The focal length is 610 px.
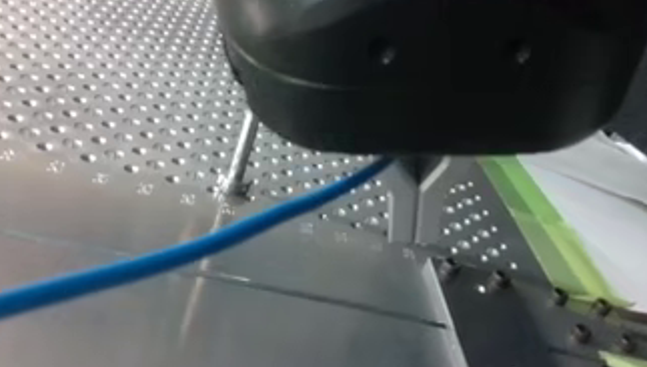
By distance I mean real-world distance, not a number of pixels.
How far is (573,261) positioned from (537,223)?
0.04 metres

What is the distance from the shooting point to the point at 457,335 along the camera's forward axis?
0.890 ft

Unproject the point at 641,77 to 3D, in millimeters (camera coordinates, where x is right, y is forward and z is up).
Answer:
(455, 846, 152)

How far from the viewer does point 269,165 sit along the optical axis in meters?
0.36

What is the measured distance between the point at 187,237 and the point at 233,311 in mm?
49

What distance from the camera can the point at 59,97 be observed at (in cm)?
35.2

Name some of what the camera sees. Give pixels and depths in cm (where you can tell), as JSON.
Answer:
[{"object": "post", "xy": [241, 153], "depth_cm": 31.9}, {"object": "blue cable", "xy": [157, 261]}]

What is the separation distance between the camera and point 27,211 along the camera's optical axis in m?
0.26

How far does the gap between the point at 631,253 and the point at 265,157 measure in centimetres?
28.1

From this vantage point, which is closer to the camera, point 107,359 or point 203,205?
point 107,359

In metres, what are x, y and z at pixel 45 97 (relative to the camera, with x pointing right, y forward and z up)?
(-0.151, 0.347, 0.047)

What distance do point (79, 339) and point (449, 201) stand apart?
0.26 m

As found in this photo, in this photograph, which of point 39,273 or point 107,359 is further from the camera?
point 39,273

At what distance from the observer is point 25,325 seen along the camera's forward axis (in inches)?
8.22

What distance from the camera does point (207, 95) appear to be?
0.42m

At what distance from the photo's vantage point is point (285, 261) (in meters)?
0.29

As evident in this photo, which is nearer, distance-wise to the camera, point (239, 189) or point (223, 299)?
point (223, 299)

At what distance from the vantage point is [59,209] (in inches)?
10.50
